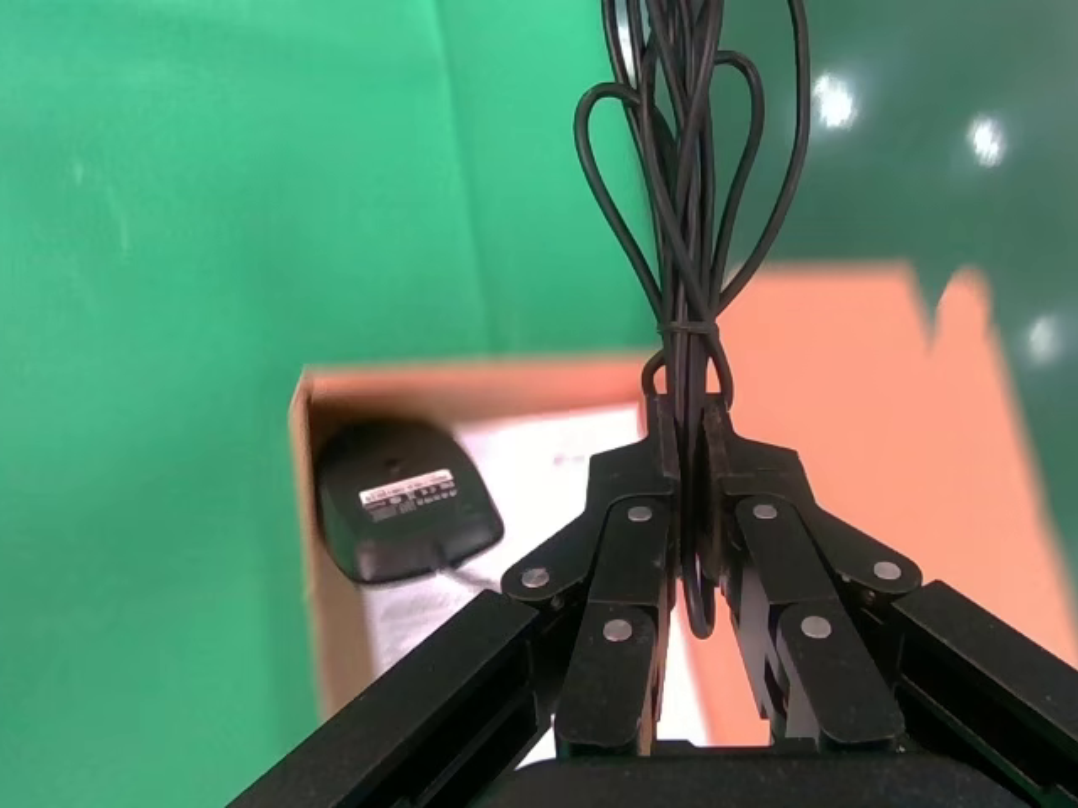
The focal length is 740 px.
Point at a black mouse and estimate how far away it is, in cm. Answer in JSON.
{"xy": [411, 520], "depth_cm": 27.2}
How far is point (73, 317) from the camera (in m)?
0.280
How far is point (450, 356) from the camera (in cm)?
35.4
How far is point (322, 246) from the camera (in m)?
0.339
